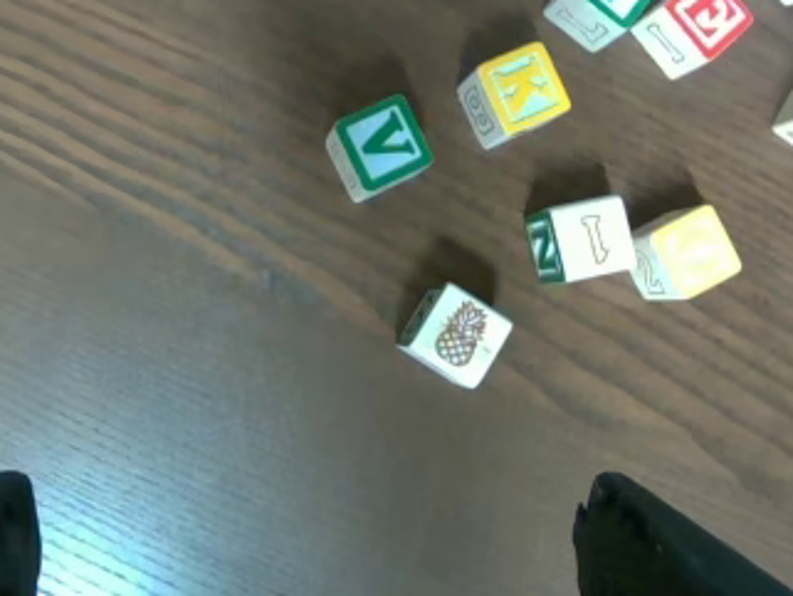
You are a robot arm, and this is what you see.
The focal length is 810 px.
Question: Robot self-check: advance 44 cm in gripper direction; still short of the cube at (453,335)? Yes or no?
Answer: No

Question: The cube at (453,335), relative to the gripper: left side or right side? Answer in a sentence.
Answer: From the hand's current position, the cube at (453,335) is to the right.

